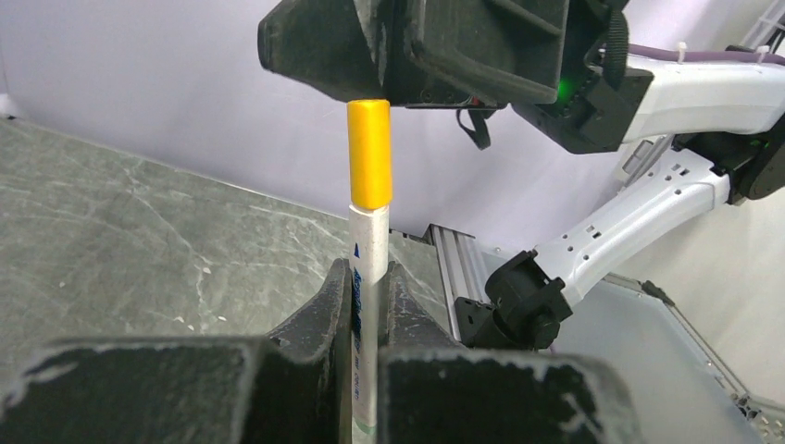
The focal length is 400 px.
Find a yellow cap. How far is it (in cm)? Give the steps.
Position in the image: (369, 153)
Endpoints: (368, 100), (371, 210)
Size in the image = √((371 − 368)² + (210 − 100)²) = 110 px
True size ≈ 3.1 cm
Distance from the camera = focal length × true size ÷ size in the image = 400 × 3.1 ÷ 110 = 11.3 cm
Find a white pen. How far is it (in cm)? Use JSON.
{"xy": [367, 236], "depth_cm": 12.0}
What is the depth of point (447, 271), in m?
0.648
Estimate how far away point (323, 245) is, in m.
0.592
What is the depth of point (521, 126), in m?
0.647
